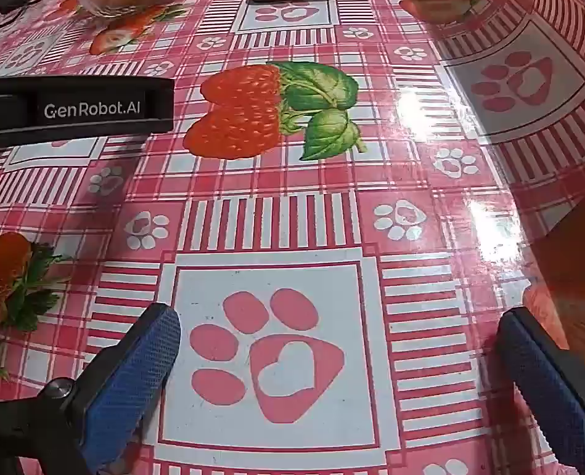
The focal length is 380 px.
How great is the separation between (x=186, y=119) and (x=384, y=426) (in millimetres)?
161

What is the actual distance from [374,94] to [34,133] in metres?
0.153

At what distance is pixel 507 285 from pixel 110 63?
0.875 feet

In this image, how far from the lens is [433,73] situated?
186 millimetres

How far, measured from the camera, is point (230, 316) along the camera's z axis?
12.1 cm

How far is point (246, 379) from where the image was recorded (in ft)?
0.357

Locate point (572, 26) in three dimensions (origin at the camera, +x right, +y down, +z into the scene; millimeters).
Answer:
(127, -95, 118)

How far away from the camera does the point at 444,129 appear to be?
160 millimetres

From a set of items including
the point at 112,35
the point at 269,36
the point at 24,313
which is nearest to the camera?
the point at 24,313

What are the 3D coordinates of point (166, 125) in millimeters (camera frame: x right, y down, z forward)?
(-43, -36, 118)

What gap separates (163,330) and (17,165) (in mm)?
151

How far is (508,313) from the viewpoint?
9.8cm

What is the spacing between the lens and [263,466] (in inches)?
3.66

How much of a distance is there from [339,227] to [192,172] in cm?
6.9

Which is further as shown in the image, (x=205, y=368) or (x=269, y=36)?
(x=269, y=36)

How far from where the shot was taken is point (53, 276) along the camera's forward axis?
133 millimetres

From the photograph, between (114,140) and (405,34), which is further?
(405,34)

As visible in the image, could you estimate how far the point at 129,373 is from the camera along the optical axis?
8.3 centimetres

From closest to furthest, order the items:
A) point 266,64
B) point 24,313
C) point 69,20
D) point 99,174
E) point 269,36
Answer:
point 24,313 → point 99,174 → point 266,64 → point 269,36 → point 69,20

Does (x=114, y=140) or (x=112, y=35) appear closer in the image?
(x=114, y=140)

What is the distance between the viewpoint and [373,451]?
0.303 feet

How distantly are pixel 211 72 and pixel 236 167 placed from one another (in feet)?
0.266

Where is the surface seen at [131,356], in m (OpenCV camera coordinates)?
(-0.040, 0.030, 0.086)
